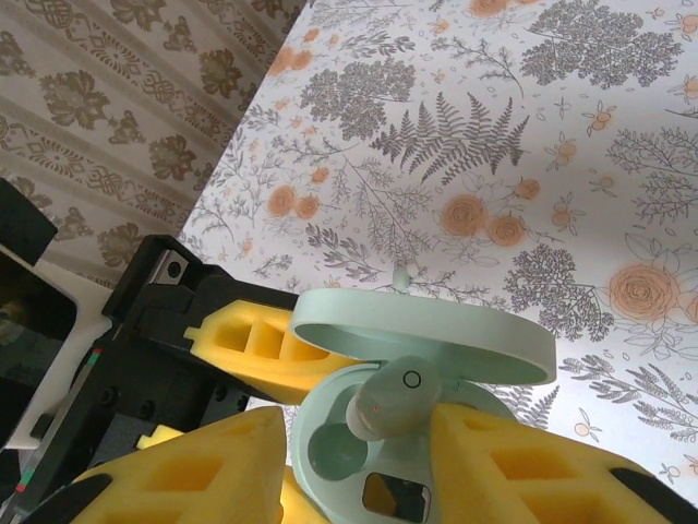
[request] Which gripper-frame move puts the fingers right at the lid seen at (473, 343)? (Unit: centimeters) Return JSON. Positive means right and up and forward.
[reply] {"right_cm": 2.1, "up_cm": 2.6, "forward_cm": -0.7}
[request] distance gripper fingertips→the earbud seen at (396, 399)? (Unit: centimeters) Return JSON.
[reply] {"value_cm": 1.0}
